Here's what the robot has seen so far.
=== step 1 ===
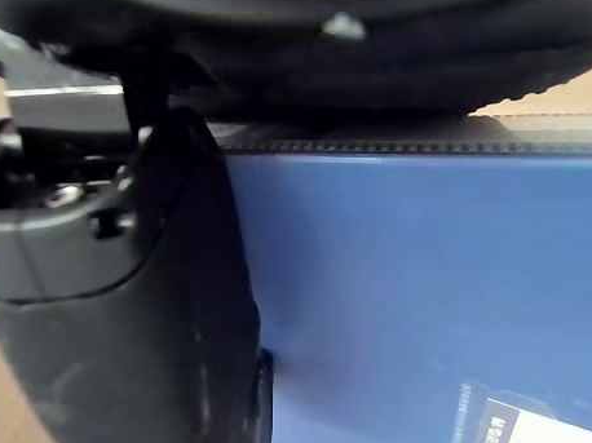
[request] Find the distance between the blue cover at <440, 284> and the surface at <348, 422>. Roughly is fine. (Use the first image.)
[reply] 5 cm
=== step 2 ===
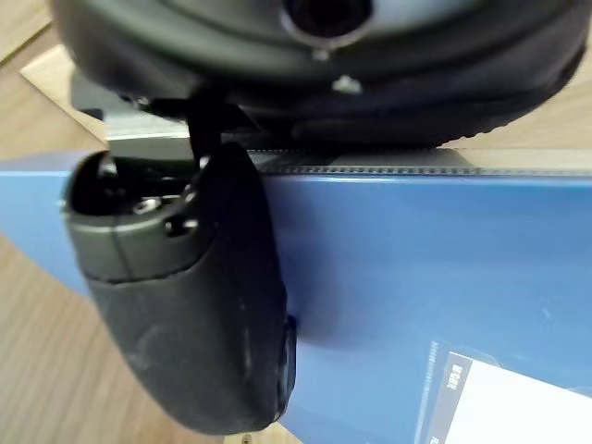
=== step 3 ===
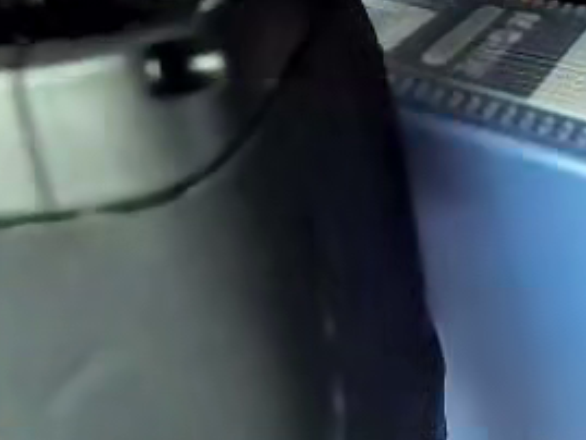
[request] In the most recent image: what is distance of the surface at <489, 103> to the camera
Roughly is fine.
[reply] 7 cm
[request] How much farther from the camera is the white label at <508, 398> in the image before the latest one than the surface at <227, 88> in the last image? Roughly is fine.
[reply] 5 cm
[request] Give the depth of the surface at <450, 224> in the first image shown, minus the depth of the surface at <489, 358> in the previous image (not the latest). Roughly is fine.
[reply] -2 cm
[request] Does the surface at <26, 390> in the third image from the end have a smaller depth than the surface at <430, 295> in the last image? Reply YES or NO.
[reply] YES
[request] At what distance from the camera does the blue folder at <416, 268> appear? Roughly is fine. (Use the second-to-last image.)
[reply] 7 cm
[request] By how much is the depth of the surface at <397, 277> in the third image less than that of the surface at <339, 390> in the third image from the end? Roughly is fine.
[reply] 3 cm
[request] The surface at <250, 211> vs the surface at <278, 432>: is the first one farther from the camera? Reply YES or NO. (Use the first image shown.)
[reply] NO
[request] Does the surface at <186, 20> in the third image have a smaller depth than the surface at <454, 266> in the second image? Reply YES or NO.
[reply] YES
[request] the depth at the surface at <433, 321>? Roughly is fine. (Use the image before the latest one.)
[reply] 8 cm
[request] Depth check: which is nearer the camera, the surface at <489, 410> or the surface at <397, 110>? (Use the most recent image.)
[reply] the surface at <397, 110>
